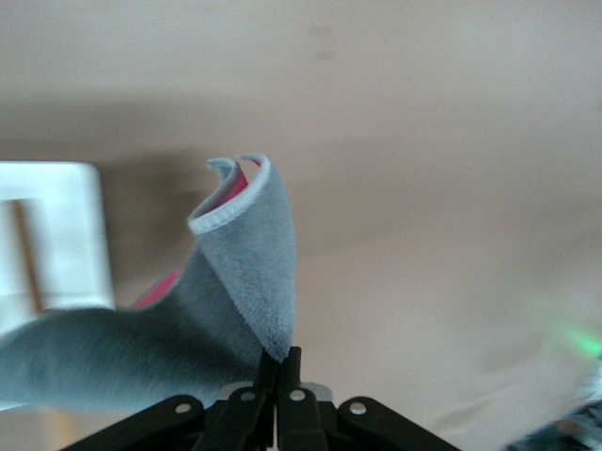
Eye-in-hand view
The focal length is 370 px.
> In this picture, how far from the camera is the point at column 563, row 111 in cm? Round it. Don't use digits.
fifty-one centimetres
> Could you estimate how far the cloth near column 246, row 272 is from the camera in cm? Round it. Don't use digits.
thirteen centimetres
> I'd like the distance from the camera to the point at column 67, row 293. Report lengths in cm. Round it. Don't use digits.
thirty-two centimetres
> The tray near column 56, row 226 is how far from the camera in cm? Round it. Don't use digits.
thirty centimetres
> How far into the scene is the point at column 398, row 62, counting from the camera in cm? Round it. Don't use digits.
thirty-eight centimetres
